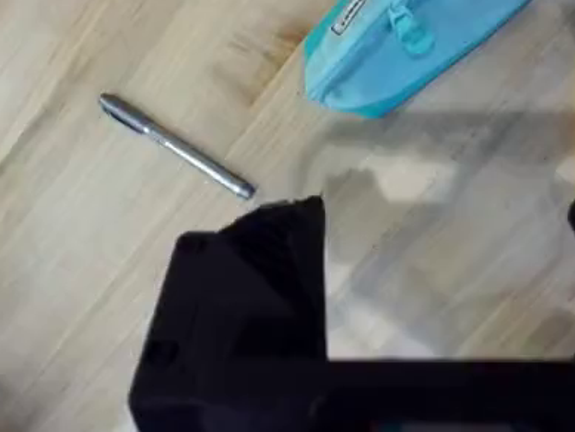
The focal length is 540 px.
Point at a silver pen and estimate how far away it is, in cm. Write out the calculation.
Location: (118, 108)
Opposite edges: (99, 97), (253, 193)
Apparent size = √((253 - 99)² + (193 - 97)²) = 181 px
Physical size ≈ 14.3 cm
Depth = focal length × physical size / apparent size = 540 × 14.3 / 181 = 42.7 cm
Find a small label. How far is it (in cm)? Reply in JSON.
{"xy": [352, 9], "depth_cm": 34.5}
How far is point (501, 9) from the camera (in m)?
0.331
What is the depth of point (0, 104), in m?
0.443
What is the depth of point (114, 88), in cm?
42.5
